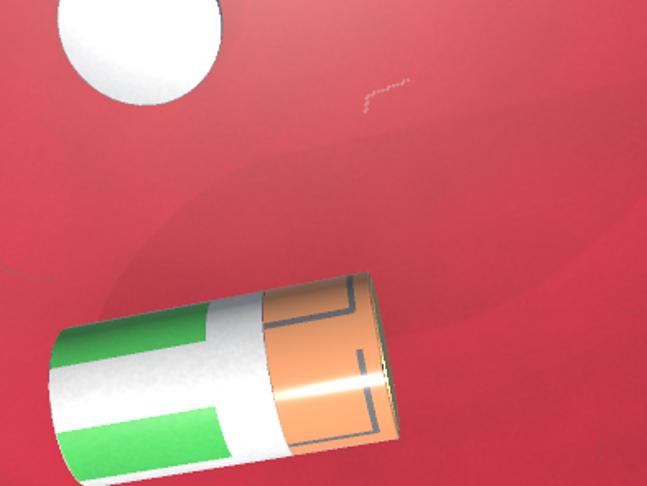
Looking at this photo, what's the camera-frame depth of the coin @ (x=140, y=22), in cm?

The depth is 13.6 centimeters.

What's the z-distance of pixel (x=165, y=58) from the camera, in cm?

Approximately 13.9 centimeters.

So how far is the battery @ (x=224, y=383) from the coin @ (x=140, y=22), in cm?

It comes to 5.3 centimeters.

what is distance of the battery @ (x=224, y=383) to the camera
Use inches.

The battery @ (x=224, y=383) sits about 5.5 inches away.

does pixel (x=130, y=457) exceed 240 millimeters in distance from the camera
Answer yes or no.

No

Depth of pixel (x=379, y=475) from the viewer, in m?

0.178 meters.

